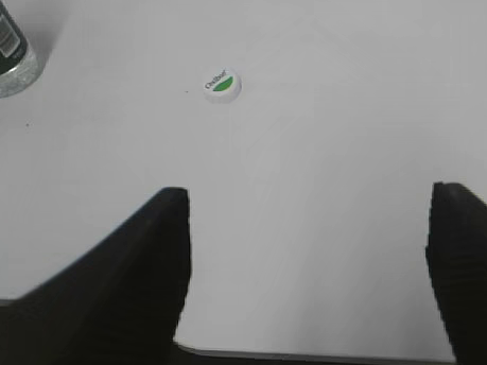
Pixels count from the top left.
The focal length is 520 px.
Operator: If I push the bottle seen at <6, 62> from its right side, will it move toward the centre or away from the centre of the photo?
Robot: away from the centre
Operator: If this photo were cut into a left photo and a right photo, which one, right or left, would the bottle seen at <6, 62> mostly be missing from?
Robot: right
